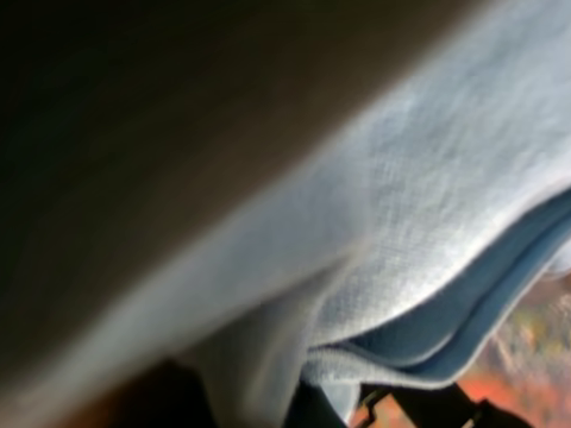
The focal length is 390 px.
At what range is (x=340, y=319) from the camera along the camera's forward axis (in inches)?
3.80

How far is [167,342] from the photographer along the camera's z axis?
0.242 feet

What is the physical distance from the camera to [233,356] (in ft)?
0.250

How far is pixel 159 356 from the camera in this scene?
0.074 m

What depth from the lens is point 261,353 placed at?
7.9 cm

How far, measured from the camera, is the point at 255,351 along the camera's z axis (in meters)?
0.078

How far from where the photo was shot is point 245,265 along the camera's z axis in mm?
77

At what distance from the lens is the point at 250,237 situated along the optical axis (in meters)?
0.077
